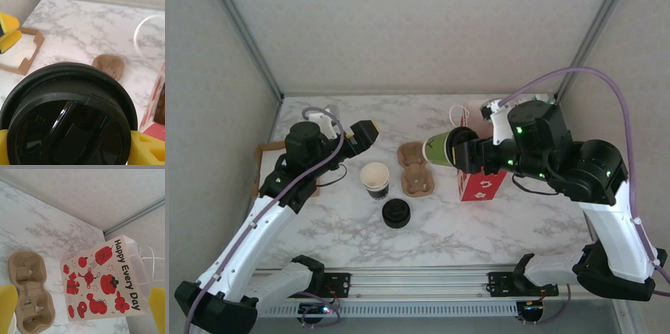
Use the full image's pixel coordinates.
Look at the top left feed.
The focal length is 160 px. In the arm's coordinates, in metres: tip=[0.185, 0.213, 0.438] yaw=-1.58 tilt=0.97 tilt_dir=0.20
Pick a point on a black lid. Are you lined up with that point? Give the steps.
Black lid: at (69, 129)
Where the gripper would land if it went straight down: (68, 140)
Error right in the picture ≈ 0.005 m
Error up in the picture ≈ 0.003 m
Picture right, in the arm's axes = (cos(yaw), sin(yaw)) = (cos(-1.58), sin(-1.58)) = (-0.009, -1.000)
Picture up, in the arm's axes = (-sin(yaw), cos(yaw)) = (1.000, -0.009)
Move = error right * picture right + error up * picture up = 0.005 * (-0.009, -1.000) + 0.003 * (1.000, -0.009) = (0.003, -0.005) m
Target = tip + move = (0.185, 0.213) + (0.003, -0.005) = (0.188, 0.208) m
Distance to move = sqrt(0.003^2 + (-0.005)^2) = 0.006 m
Lined up (within 0.02 m)? 0.006 < 0.02, so yes
